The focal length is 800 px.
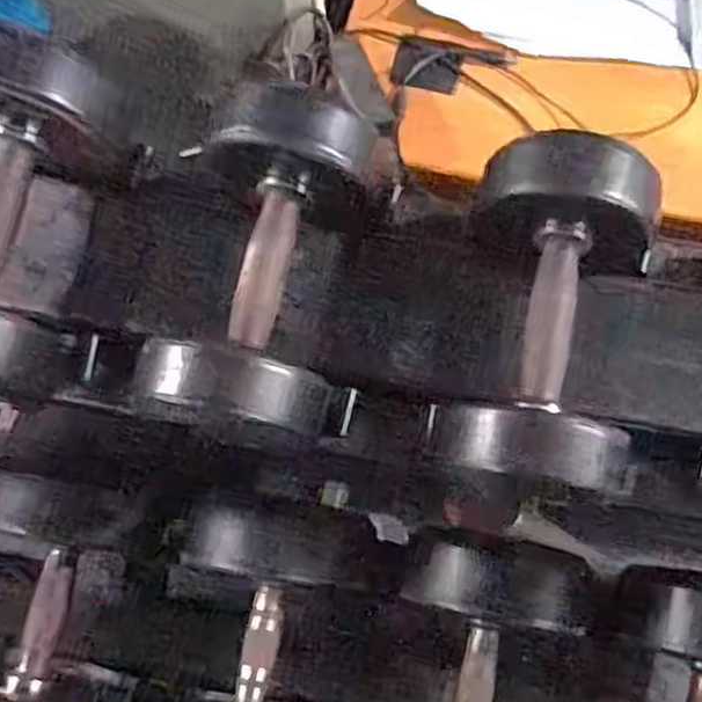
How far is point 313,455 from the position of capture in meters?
0.731

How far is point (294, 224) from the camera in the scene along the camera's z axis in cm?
60.9

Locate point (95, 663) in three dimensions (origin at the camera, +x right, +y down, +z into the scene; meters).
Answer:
(-0.265, 0.328, 0.835)

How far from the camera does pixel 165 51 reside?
83.2 centimetres

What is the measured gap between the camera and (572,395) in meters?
0.653

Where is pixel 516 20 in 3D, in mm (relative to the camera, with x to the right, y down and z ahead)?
(181, -355, 876)

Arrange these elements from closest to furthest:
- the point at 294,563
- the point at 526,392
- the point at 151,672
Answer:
the point at 526,392
the point at 294,563
the point at 151,672

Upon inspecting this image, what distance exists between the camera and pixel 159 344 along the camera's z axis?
550mm

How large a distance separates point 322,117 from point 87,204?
22.5cm

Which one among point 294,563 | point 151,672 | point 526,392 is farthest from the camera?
point 151,672

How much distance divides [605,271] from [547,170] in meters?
0.132

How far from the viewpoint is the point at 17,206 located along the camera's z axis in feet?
2.131

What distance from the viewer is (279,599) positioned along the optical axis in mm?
763

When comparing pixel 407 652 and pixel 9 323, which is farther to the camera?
pixel 407 652

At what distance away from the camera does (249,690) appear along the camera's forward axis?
2.435 ft

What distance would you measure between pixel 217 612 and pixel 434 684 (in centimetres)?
24.5

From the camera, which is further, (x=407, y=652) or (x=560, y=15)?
(x=560, y=15)

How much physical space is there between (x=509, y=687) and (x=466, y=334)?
0.392 m

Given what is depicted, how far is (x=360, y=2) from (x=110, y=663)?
2.460ft

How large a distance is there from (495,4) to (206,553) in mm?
650

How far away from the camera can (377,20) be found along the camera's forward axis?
34.62 inches

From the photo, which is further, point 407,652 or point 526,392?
point 407,652

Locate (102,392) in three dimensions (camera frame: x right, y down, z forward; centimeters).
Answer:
(-20.1, 3.6, 67.1)
